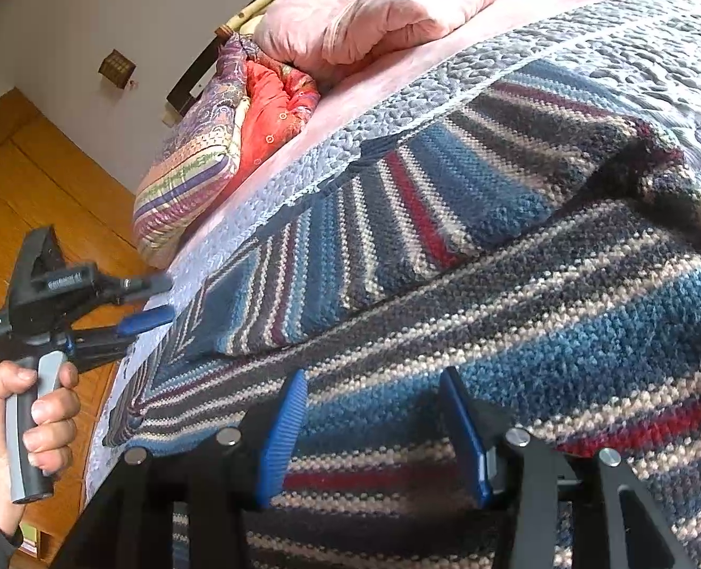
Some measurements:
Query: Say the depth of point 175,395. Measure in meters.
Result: Approximately 0.304 meters.
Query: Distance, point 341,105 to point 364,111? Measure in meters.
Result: Close to 0.157 meters.
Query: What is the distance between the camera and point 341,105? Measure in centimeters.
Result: Point 341,105 sits about 62.3 centimeters away.
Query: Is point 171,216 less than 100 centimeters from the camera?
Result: Yes.
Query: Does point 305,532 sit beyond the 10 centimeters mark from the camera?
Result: Yes.
